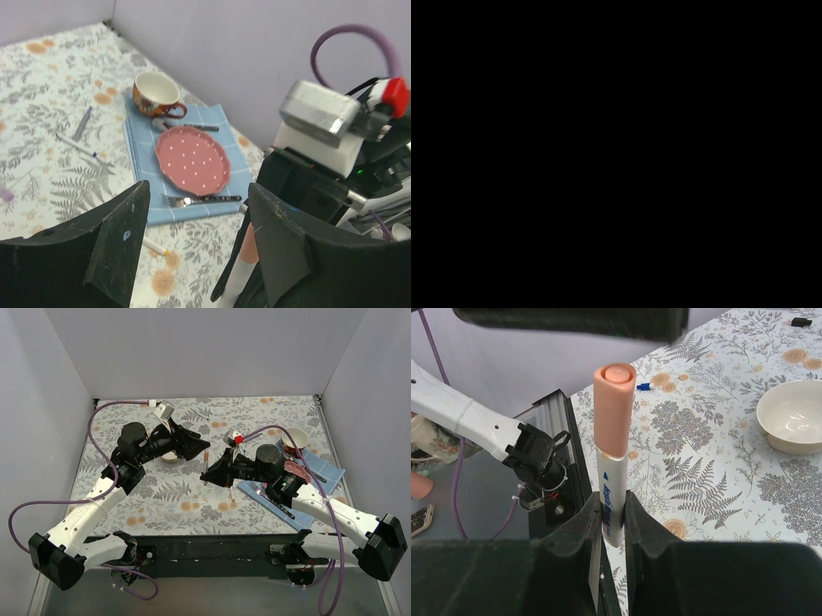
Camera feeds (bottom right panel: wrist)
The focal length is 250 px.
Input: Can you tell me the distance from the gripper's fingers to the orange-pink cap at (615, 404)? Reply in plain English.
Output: The separation between the fingertips and the orange-pink cap at (615, 404) measures 8.4 cm.
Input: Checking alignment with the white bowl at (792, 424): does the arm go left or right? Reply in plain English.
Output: To grasp the white bowl at (792, 424), the jaws have to slide right.
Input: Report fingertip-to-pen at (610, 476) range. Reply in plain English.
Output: The distance from the fingertips to the pen at (610, 476) is 4.9 cm.
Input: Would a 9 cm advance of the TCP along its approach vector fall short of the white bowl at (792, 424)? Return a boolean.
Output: true
